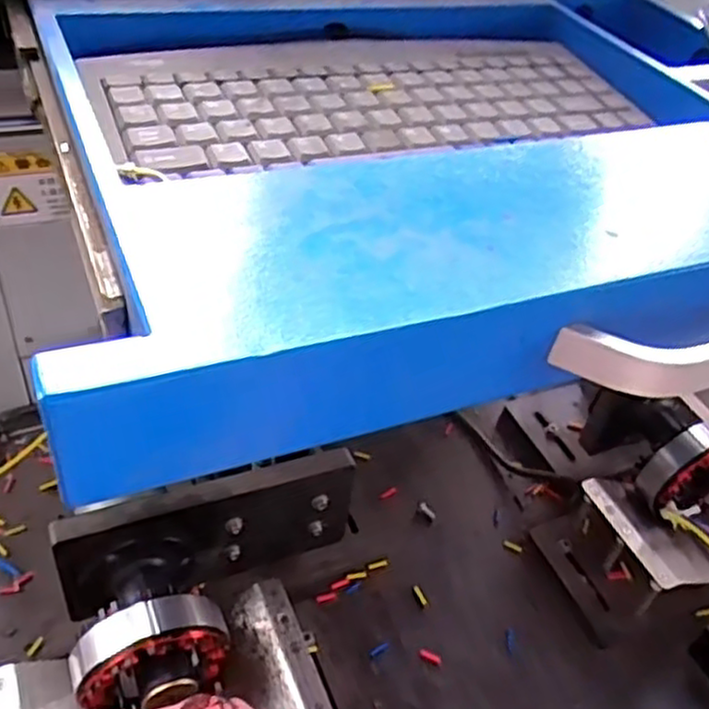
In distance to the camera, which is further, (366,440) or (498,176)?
(366,440)

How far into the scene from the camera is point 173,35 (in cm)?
39.6

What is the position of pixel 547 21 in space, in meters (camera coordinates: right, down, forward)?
(0.125, -0.216, 0.478)

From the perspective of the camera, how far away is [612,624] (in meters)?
0.549

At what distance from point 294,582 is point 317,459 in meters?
0.115

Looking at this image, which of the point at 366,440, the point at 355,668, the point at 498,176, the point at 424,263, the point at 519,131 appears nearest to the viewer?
the point at 424,263

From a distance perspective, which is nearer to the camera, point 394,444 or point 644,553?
point 644,553

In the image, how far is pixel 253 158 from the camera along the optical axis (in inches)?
12.91

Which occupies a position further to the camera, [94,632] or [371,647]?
[371,647]

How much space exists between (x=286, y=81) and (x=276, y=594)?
314 mm

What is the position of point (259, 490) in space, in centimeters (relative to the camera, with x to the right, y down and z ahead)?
(-6.0, 8.7, 46.8)

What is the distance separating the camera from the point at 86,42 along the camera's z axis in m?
0.367

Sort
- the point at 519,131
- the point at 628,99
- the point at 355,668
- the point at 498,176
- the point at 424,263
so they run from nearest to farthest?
the point at 424,263, the point at 498,176, the point at 519,131, the point at 628,99, the point at 355,668

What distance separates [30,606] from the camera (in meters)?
0.520

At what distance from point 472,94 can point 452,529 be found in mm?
357

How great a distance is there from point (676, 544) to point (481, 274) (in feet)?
1.357

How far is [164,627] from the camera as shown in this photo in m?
0.414

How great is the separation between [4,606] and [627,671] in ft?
1.458

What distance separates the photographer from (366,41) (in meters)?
0.430

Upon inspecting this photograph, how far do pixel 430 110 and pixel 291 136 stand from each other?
3.29 inches

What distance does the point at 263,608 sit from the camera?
47.5cm

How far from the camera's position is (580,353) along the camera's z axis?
261 millimetres

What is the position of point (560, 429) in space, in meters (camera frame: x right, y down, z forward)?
(0.189, 0.069, 0.676)
